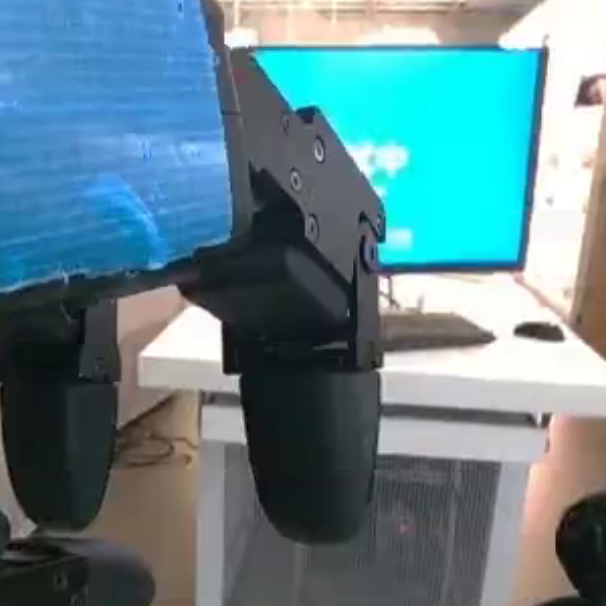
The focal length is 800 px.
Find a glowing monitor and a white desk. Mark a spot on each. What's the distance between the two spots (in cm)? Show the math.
Glowing monitor: at (437, 158), depth ≈ 121.7 cm
White desk: at (437, 378), depth ≈ 115.1 cm
Gap in the image plane ≈ 34.3 cm
Depth gap = 121.7 - 115.1 = 6.6 cm
Distance = √(gap in the image plane² + depth gap²) = √(34.3² + 6.6²) = 34.9 cm
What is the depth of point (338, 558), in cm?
156.5
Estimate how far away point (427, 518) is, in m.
1.510
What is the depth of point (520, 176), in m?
1.217
